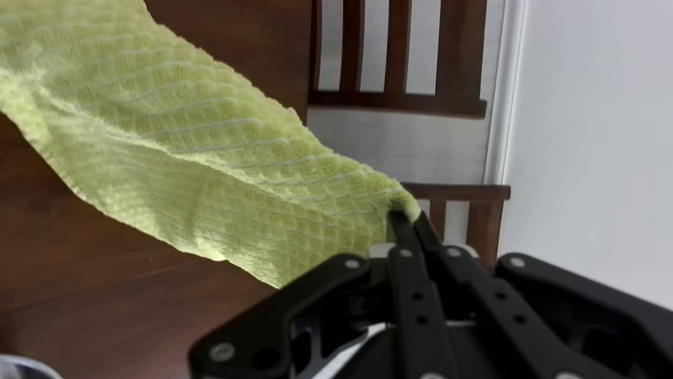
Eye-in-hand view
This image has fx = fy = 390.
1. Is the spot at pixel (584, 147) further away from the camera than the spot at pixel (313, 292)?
yes
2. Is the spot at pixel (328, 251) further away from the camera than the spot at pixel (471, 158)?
no
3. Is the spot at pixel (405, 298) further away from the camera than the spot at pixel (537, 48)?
no
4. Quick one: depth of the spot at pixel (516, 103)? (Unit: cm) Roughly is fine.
76 cm
